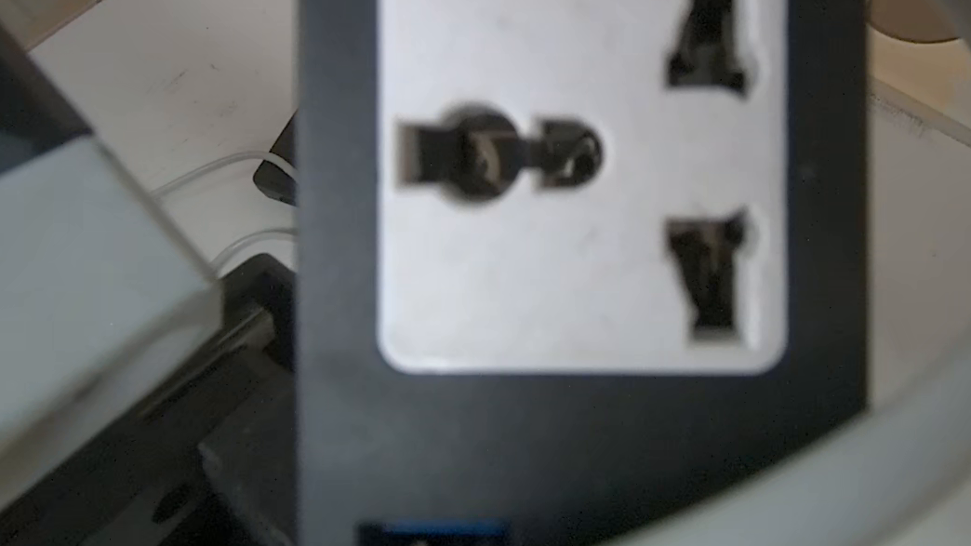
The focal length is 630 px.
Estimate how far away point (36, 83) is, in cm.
7.2
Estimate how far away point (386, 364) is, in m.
0.056
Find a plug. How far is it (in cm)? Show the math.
Pixel: (581, 60)
Endpoints: (380, 153), (784, 153)
Span in the image = 784 - 380 = 404 px
Real span ≈ 3.6 cm
Distance from the camera = focal length × real span / span in the image = 630 × 3.6 / 404 = 5.6 cm
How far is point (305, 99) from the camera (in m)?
0.056
